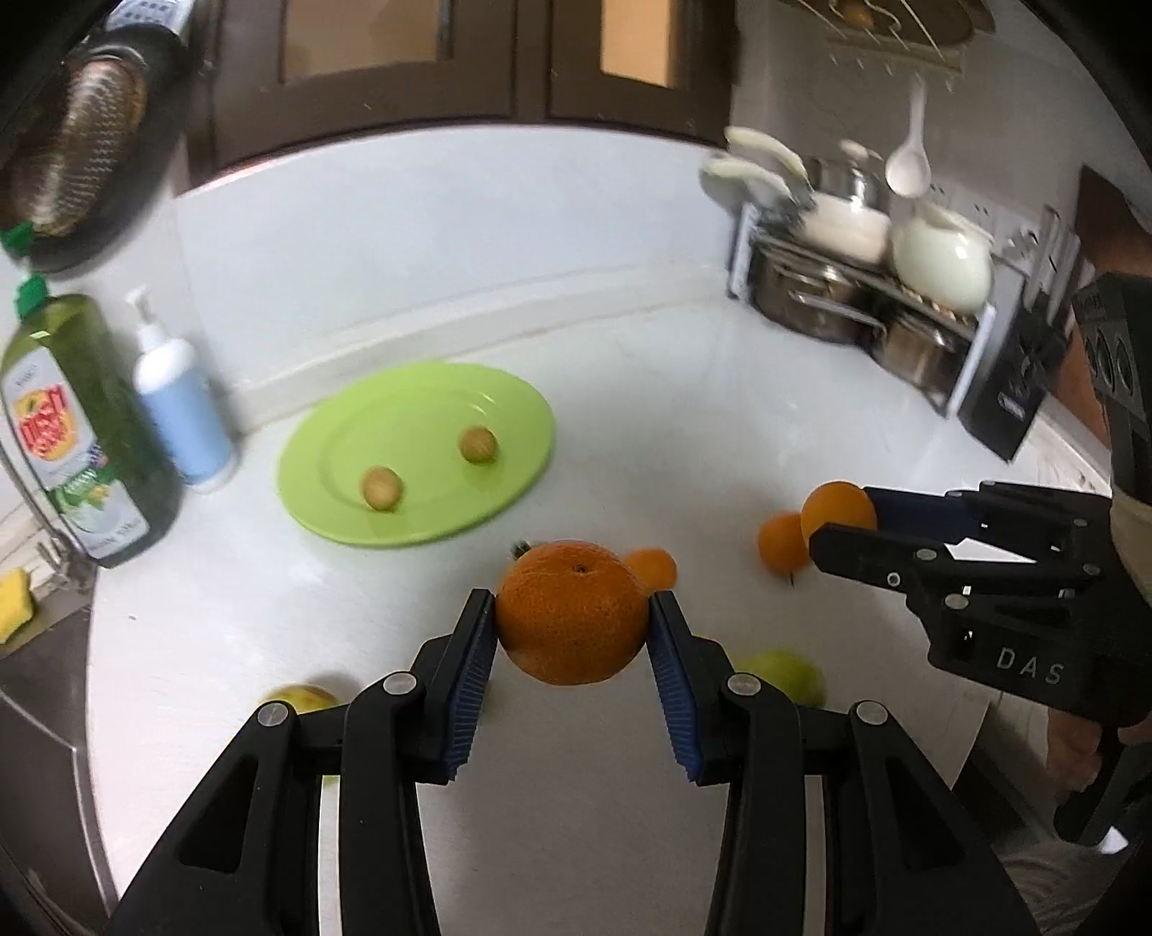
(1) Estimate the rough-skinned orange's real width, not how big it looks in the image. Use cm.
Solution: 3.8 cm or so.
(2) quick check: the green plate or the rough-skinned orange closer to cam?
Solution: That's the rough-skinned orange.
